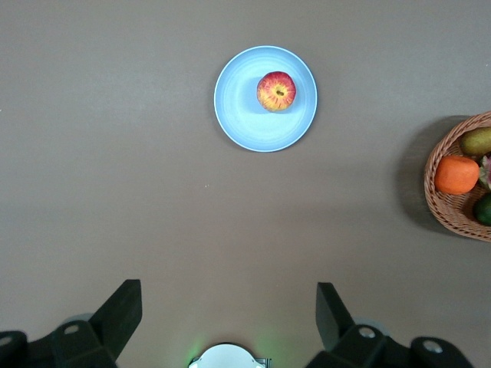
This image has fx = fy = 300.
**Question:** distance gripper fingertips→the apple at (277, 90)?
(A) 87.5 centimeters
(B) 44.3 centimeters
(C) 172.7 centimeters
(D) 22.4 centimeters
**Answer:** B

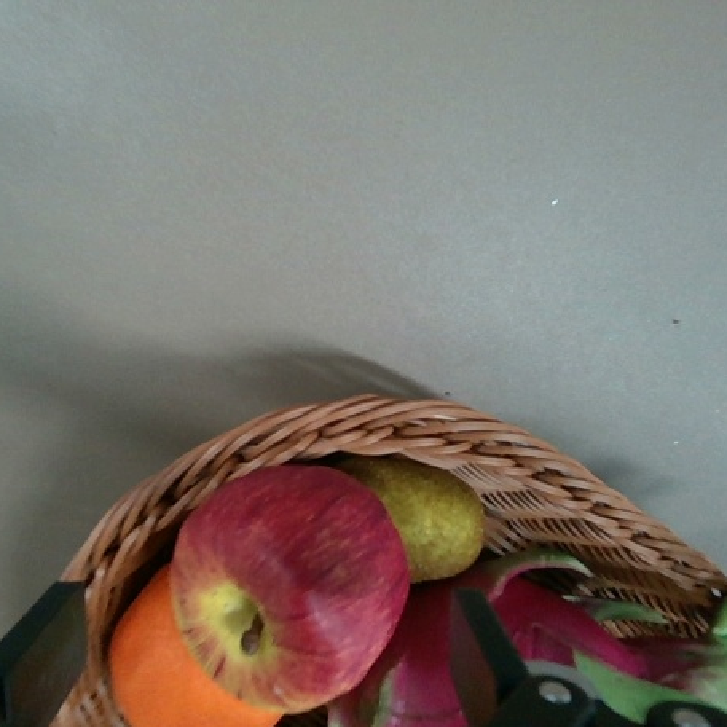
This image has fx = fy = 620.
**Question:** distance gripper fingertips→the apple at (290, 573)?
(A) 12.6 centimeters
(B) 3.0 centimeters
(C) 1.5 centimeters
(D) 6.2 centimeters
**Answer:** C

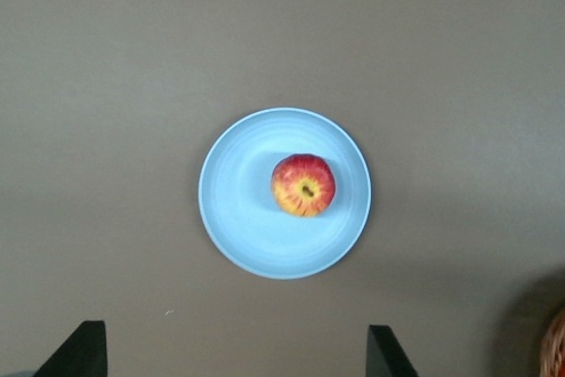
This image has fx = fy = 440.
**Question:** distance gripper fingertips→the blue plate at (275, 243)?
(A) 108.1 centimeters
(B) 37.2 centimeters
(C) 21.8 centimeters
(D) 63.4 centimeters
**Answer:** B

